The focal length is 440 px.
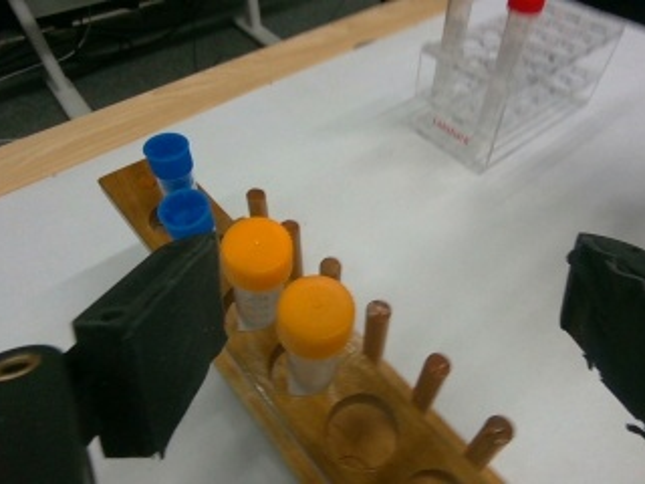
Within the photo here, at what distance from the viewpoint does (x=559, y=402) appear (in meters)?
0.22

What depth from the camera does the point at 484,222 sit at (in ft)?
0.99

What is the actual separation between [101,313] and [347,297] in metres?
0.07

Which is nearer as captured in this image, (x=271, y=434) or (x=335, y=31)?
(x=271, y=434)

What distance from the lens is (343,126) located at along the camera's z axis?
0.38 metres

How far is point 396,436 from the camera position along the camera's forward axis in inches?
5.29

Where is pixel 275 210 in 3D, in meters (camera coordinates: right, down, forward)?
(-0.033, -0.022, 0.314)

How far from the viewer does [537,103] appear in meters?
0.36

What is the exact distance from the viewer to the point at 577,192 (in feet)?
1.04

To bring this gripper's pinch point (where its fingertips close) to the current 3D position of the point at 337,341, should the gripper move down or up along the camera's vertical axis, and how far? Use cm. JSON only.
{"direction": "down", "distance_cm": 1.8}

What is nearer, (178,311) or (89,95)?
(178,311)

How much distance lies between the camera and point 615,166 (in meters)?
0.34

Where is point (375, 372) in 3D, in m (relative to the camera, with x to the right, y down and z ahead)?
(0.018, 0.043, 0.145)

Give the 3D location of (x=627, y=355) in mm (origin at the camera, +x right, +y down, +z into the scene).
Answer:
(54, 20, 73)

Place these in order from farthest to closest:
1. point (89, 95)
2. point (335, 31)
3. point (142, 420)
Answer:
point (89, 95) > point (335, 31) > point (142, 420)

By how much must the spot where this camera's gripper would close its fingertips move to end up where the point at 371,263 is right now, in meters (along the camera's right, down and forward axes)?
(0.015, 0.006, 0.169)

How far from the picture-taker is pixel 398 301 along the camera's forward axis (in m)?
0.26

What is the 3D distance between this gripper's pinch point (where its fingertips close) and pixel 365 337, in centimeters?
7.9

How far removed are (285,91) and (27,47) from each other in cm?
183.0

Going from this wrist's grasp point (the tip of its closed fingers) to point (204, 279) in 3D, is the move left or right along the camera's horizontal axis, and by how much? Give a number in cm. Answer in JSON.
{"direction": "left", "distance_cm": 4.0}

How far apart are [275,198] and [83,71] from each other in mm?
1673

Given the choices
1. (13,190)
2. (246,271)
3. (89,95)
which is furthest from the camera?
(89,95)

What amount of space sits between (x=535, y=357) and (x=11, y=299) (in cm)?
30.8

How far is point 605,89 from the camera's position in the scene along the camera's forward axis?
0.41m

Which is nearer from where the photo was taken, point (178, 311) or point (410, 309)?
point (178, 311)

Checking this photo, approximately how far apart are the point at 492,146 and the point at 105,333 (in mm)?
306

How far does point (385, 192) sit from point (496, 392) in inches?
6.24
